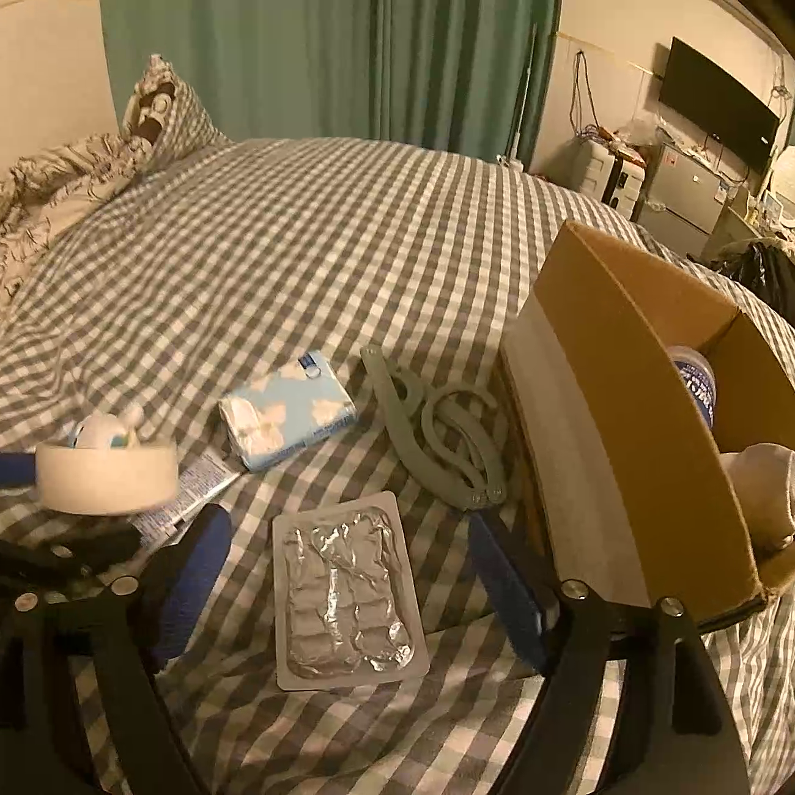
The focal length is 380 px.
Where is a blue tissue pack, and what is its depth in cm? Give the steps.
Location: (290, 416)
Edge pixels: (230, 440), (340, 383)
Apparent size = √((340 − 230)² + (440 − 383)²) = 124 px
Real size ≈ 7.2 cm
Distance = focal length × real size / apparent size = 380 × 7.2 / 124 = 22.1 cm
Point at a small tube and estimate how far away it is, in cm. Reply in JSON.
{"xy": [192, 490], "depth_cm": 20.3}
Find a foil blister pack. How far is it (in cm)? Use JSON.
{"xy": [345, 587], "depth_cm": 16.1}
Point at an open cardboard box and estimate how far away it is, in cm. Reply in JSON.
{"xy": [627, 367], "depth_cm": 10.3}
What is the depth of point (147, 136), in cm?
34.2
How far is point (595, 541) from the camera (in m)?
0.110
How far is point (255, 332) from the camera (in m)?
0.263
